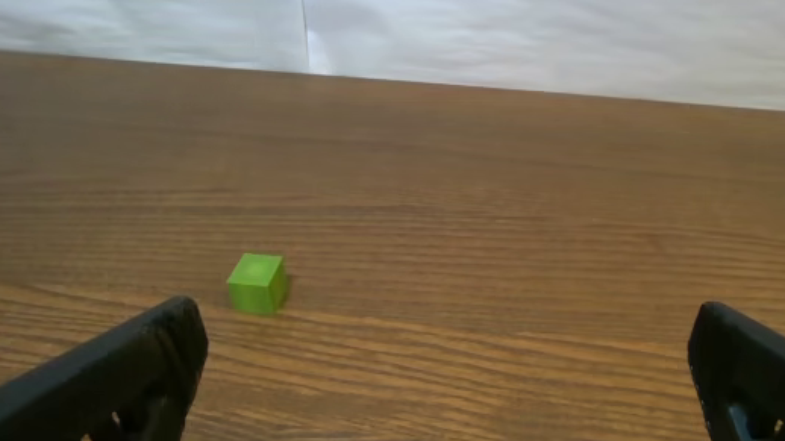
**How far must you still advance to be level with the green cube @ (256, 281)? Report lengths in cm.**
16.0 cm

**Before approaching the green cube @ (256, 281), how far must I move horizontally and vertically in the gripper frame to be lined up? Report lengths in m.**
left 0.118 m, down 0.126 m

